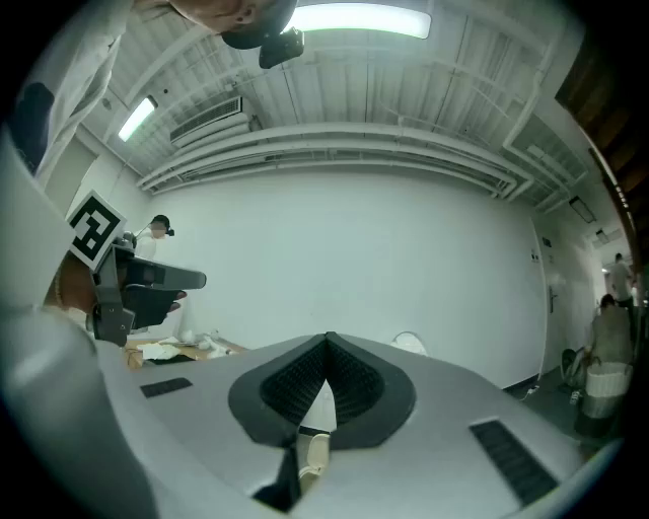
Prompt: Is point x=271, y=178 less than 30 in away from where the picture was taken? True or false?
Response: false

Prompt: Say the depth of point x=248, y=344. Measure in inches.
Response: 42.3 in

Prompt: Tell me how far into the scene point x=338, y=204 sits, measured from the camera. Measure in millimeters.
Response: 1395 mm

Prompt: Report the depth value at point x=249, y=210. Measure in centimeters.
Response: 149.2 cm

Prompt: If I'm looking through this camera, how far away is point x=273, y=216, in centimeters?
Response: 142.7 cm

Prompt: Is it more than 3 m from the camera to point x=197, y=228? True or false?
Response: false

